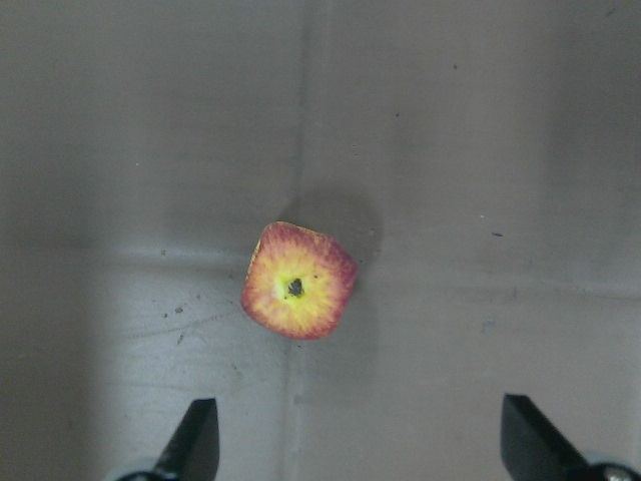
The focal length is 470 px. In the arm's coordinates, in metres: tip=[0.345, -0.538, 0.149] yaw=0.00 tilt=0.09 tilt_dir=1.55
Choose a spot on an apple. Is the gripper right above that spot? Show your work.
Apple: at (301, 275)
Where the gripper would land: (342, 324)
Offset right in the image ≈ -0.023 m
Offset up in the image ≈ 0.039 m
Image right, in the arm's axes = (cos(yaw), sin(yaw)) = (cos(0.00), sin(0.00)) = (1.000, 0.000)
Image up, in the arm's axes = (-sin(yaw), cos(yaw)) = (0.000, 1.000)
Move = offset right × image right + offset up × image up = -0.023 × (1.000, 0.000) + 0.039 × (0.000, 1.000) = (-0.023, 0.039) m
Goal = tip + move = (0.345, -0.538) + (-0.023, 0.039) = (0.322, -0.499) m
Length of the move = √((-0.023)² + 0.039²) = 0.045 m
Lined up (within 0.02 m)? 0.045 ≥ 0.02, so no
